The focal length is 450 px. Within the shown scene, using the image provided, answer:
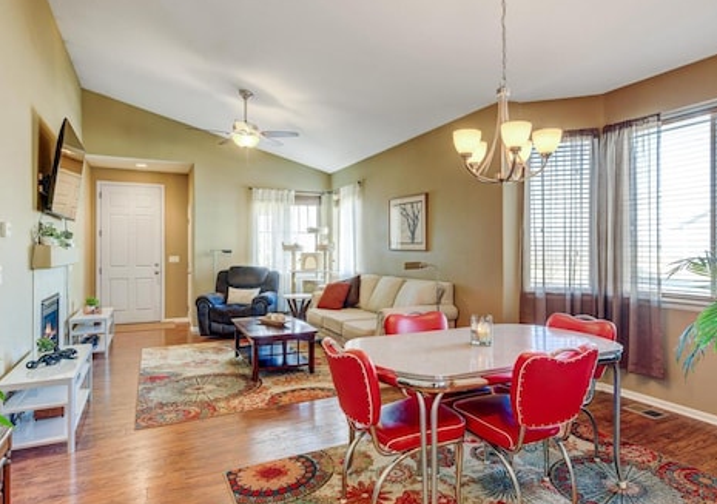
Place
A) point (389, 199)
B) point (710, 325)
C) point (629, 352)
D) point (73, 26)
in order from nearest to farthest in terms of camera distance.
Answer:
point (710, 325), point (629, 352), point (73, 26), point (389, 199)

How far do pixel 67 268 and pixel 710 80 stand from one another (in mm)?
6470

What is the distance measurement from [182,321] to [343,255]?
3109 mm

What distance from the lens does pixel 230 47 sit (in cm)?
451

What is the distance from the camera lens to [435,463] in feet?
5.79

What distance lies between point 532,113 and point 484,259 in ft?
4.78

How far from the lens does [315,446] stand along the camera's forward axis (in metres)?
2.88

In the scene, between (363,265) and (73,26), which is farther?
(363,265)

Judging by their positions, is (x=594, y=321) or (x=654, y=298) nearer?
(x=594, y=321)

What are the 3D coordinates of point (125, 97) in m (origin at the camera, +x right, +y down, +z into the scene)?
(-3.34, -2.19, 6.89)

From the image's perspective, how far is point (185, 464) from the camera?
2656 millimetres

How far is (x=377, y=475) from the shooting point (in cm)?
245

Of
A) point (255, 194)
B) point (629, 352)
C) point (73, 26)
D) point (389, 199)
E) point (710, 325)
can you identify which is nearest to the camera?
point (710, 325)

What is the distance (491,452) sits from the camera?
2.72m

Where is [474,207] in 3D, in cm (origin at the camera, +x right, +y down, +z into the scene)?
(123, -46, 472)

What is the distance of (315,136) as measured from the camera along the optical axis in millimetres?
6620

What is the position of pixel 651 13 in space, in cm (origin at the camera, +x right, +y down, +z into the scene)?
(182, -147, 282)

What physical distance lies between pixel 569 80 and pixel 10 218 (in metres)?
4.35

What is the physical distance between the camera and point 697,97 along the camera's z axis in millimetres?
3355

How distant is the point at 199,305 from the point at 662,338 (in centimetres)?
571

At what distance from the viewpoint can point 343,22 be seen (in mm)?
3619

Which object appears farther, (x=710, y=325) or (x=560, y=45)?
(x=560, y=45)

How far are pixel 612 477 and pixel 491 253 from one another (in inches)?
96.4
